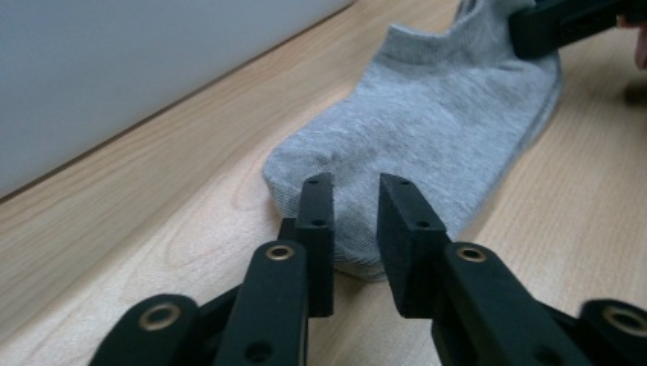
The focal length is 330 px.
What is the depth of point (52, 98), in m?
0.102
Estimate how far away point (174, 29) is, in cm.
12.1
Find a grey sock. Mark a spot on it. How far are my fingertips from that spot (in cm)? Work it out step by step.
Where the fingertips would meet: pixel (351, 205), depth ≈ 11.4 cm
Grey sock: pixel (441, 116), depth ≈ 14.9 cm
Forward = object depth − fingertip depth = 14.9 − 11.4 = 3.5 cm
Right of the fingertips ≈ 4.4 cm
Down from the fingertips ≈ -3.8 cm
Total distance = √(forward² + right² + down²) = √(3.5² + 4.4² + (-3.8)²) = 6.8 cm
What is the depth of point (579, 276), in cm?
12.2
